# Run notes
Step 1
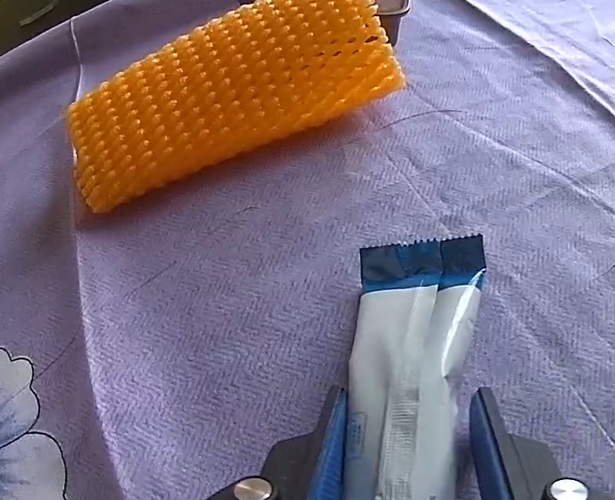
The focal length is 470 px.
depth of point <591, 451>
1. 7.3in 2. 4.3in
2.

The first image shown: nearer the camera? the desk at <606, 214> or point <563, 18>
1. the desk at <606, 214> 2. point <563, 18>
1.

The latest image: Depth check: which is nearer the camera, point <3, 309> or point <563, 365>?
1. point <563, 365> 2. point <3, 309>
1.

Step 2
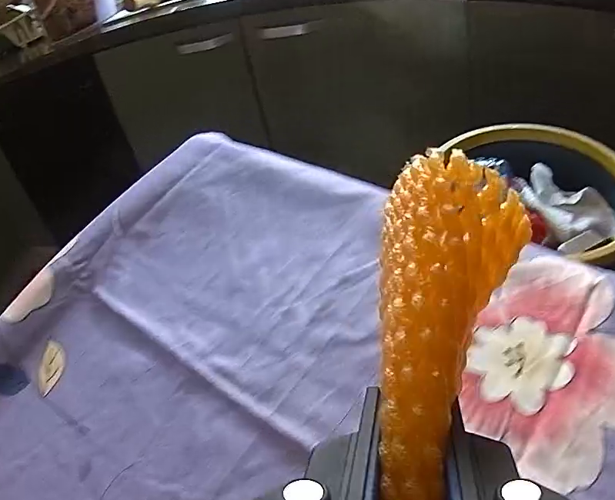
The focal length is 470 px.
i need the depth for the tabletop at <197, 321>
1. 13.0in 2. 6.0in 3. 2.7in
1.

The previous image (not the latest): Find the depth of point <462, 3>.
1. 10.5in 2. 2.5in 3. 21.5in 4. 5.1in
1.

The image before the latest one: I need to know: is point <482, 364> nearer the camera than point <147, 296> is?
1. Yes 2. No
1.

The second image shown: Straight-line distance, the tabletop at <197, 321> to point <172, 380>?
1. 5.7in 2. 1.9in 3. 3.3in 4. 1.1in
2.

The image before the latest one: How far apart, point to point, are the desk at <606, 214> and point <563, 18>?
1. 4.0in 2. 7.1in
2.

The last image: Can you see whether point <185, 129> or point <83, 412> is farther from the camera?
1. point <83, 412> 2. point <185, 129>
2.

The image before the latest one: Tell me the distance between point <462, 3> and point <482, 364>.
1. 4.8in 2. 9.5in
2.

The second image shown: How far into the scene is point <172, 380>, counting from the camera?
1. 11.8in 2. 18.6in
1.

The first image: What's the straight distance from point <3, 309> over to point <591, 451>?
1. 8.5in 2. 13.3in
1.

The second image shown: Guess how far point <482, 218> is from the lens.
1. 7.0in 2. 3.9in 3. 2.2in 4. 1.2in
2.

